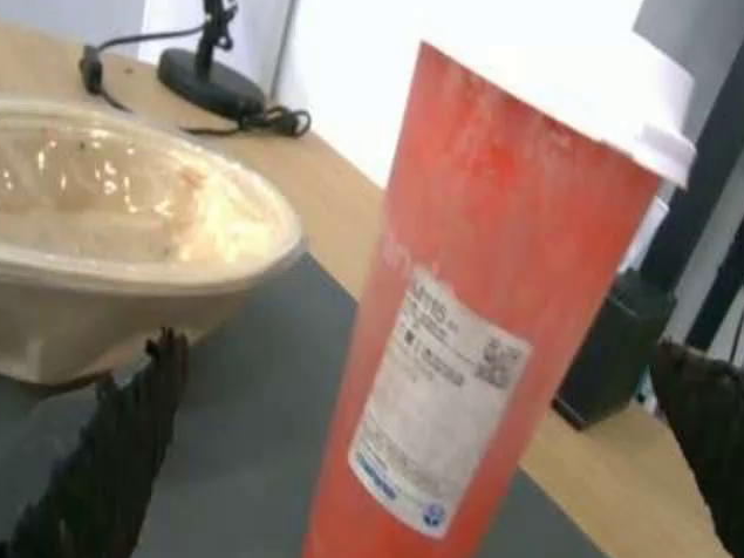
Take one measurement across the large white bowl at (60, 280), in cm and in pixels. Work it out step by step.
True size ≈ 13.9 cm
Edges: (60, 102), (60, 382)
Apparent size = 382 - 102 = 280 px
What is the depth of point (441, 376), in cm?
17.0
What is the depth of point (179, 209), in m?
0.368
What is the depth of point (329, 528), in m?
0.210
